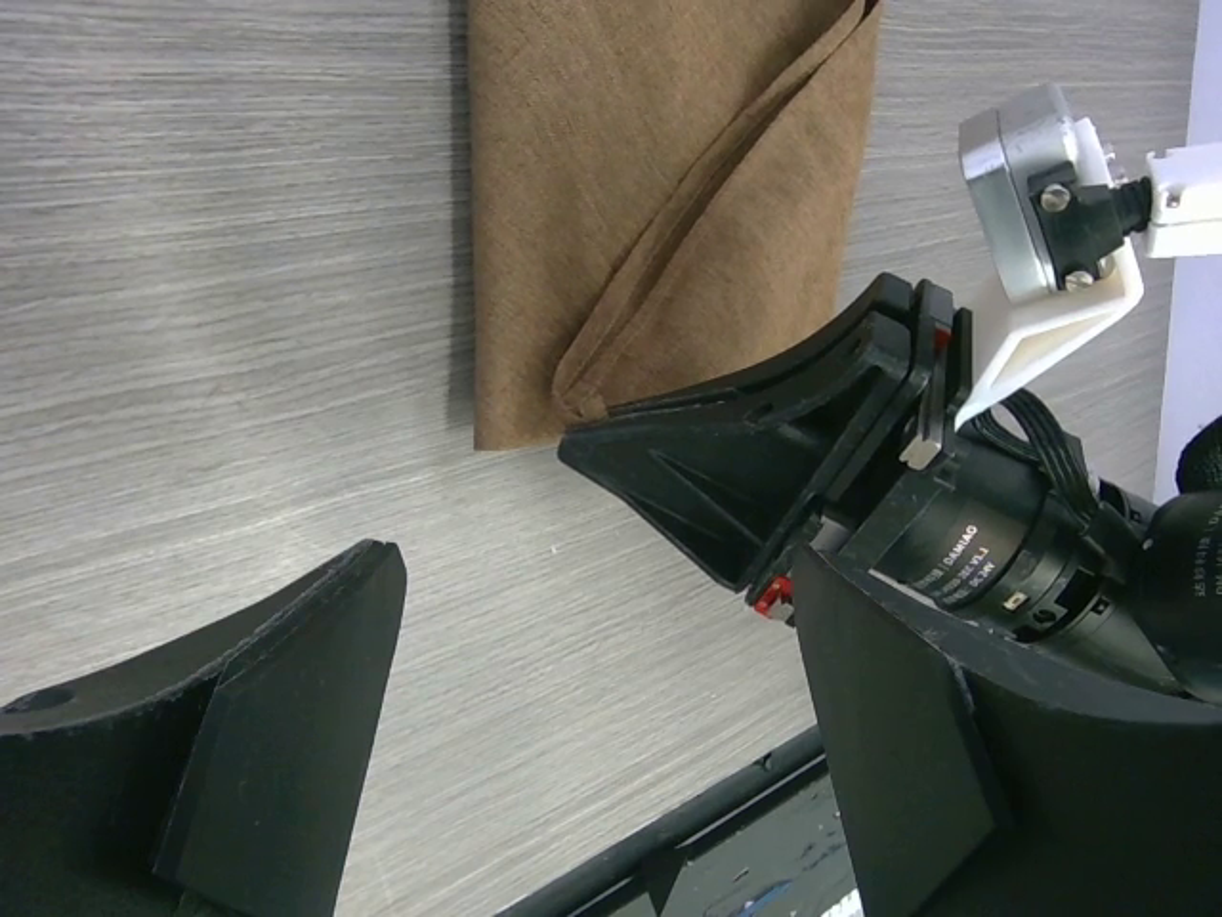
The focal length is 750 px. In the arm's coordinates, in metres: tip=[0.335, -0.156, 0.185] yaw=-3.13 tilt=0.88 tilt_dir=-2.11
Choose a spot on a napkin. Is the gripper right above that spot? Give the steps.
Napkin: at (611, 172)
Going straight down, the gripper lands at: (362, 450)
Gap right in the image ≈ 0.110 m
Gap up in the image ≈ 0.114 m
Image right, in the arm's axes = (cos(yaw), sin(yaw)) = (cos(-3.13), sin(-3.13)) = (-1.000, -0.012)
Image up, in the arm's axes = (-sin(yaw), cos(yaw)) = (0.012, -1.000)
Move = gap right × image right + gap up × image up = 0.110 × (-1.000, -0.012) + 0.114 × (0.012, -1.000) = (-0.109, -0.115) m
New position = tip + move = (0.335, -0.156) + (-0.109, -0.115) = (0.226, -0.271) m
Distance to move = √((-0.109)² + (-0.115)²) = 0.158 m
Lined up (within 0.02 m)? 0.158 ≥ 0.02, so no
